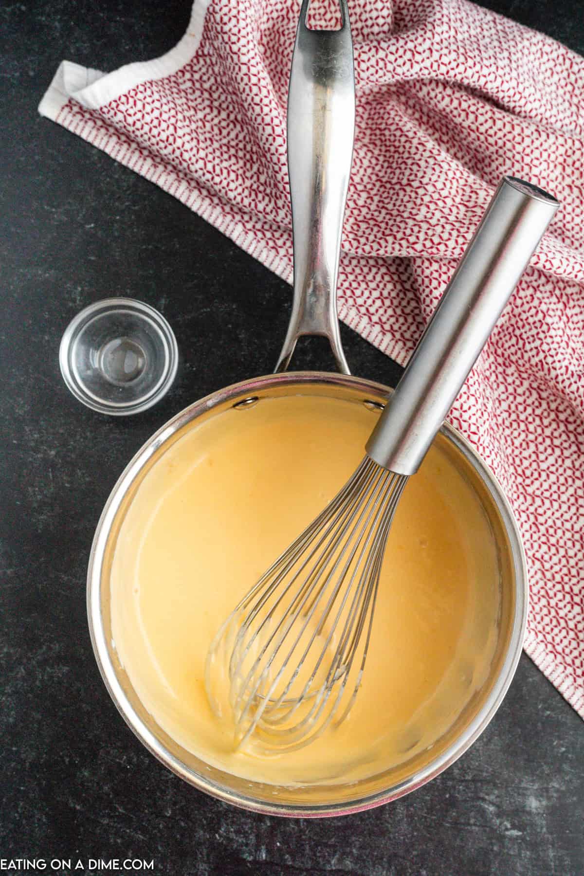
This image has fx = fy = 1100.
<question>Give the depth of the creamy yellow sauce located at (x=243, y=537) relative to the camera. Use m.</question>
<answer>Looks like 0.516 metres.</answer>
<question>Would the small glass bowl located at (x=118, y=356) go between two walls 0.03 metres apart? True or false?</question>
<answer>False.</answer>
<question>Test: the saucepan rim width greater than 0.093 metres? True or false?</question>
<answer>True.</answer>
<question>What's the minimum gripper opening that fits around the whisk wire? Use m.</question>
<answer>Maybe 0.060 metres.</answer>
